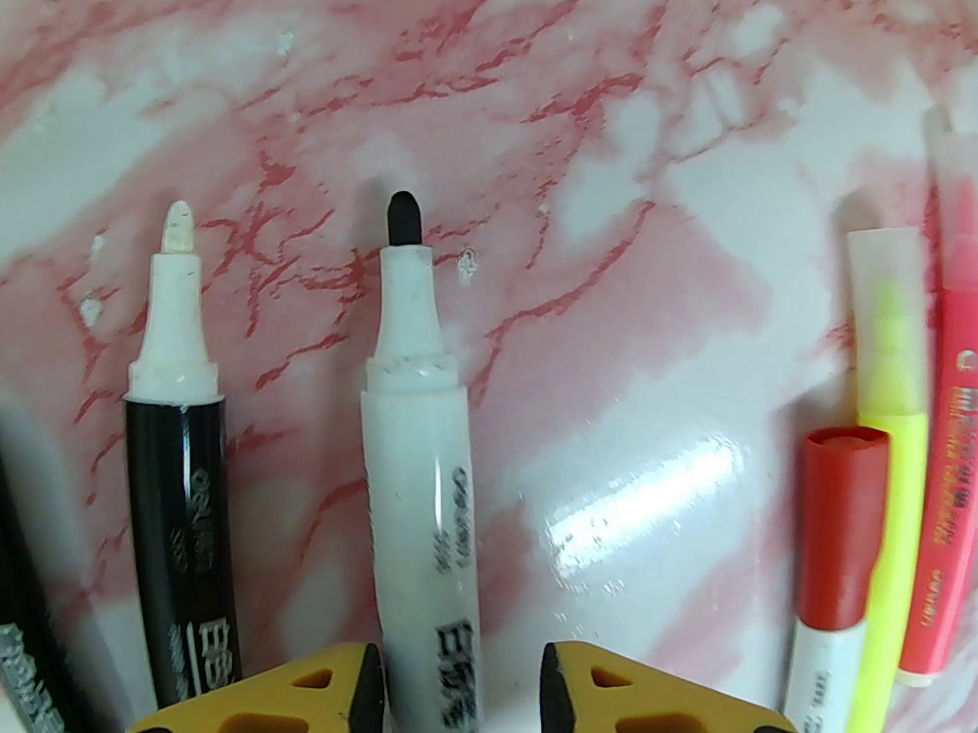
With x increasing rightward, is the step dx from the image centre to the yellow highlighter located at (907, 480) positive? Yes
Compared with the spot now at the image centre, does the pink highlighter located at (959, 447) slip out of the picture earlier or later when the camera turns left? Earlier
